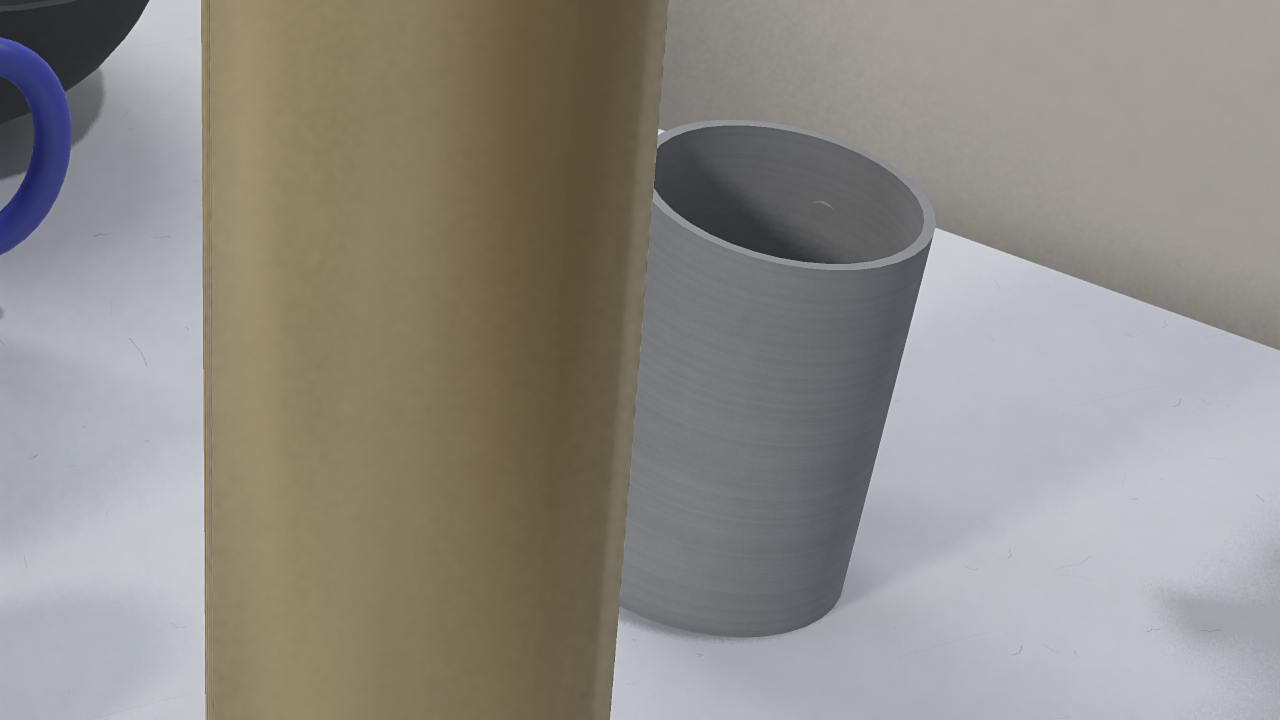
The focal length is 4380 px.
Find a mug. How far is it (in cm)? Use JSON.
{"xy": [764, 371], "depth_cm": 107.2}
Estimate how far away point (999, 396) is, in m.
1.247
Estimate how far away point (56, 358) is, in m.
1.166
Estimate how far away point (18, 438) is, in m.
1.128
